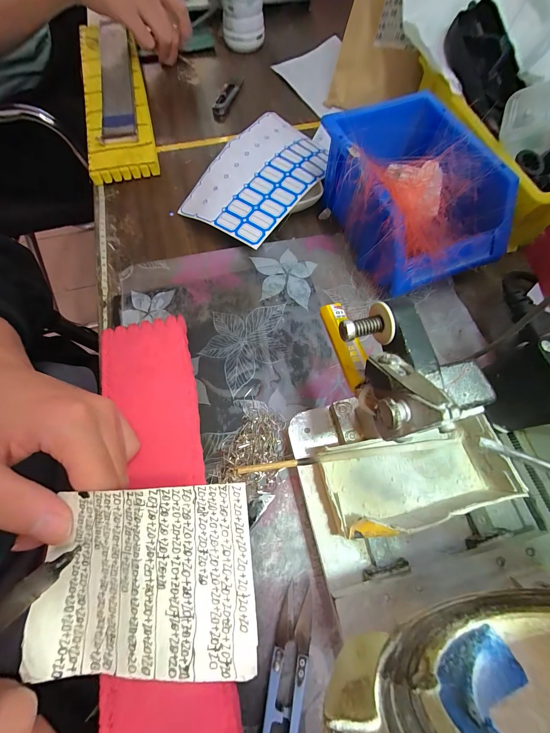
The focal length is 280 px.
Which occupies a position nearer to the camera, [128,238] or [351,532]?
[351,532]

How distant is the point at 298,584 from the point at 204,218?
13.50 inches

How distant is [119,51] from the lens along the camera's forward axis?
0.409 meters

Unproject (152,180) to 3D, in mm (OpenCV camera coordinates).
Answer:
(-156, -237, 356)

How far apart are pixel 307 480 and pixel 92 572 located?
12.9cm

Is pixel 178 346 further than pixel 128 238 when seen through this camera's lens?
No

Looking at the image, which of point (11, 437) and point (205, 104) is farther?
point (205, 104)

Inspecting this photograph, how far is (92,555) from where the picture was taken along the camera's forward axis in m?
0.131

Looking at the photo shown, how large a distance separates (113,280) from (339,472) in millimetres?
290

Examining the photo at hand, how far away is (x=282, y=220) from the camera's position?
296 mm

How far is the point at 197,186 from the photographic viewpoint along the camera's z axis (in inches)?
12.70

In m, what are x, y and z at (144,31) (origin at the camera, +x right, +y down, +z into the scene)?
(-0.183, -0.471, 0.392)

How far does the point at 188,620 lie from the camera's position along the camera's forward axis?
11.6cm

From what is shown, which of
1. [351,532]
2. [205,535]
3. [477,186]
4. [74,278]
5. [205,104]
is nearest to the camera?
[205,535]

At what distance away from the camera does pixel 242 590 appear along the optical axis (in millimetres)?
115

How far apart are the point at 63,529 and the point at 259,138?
0.409 metres

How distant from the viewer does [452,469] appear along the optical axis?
0.199m

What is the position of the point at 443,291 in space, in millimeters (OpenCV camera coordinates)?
(172, -77, 285)

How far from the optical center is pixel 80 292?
1.116m

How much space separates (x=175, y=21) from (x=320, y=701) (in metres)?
0.763

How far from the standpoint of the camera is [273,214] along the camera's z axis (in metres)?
0.292

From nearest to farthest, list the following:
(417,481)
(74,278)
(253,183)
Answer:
(417,481) → (253,183) → (74,278)

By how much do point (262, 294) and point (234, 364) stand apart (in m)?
0.080
